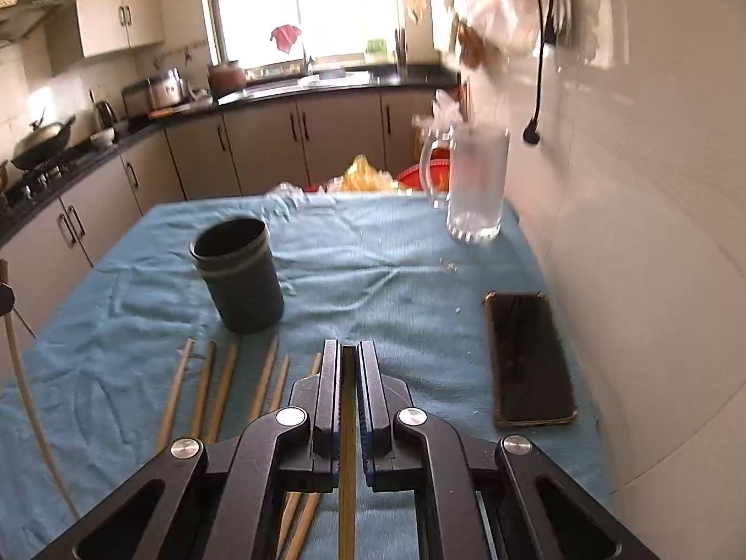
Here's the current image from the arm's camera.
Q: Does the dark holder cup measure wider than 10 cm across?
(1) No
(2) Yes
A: 1
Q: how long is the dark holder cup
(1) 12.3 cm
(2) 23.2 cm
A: 1
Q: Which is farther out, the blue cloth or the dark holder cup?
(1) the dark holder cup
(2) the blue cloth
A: 2
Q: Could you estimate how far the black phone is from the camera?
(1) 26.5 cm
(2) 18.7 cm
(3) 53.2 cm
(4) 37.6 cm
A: 1
